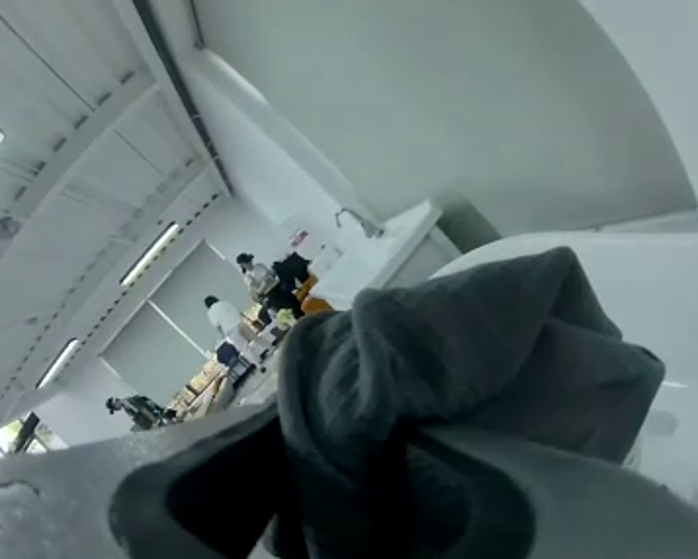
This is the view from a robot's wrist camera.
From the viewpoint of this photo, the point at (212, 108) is 207 centimeters away.
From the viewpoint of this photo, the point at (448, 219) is 145 centimeters away.
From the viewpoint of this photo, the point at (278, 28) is 105 centimeters away.
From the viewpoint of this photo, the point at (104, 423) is 402 centimeters away.
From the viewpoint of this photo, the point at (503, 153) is 90 centimeters away.
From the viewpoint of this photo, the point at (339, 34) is 90 centimeters away.
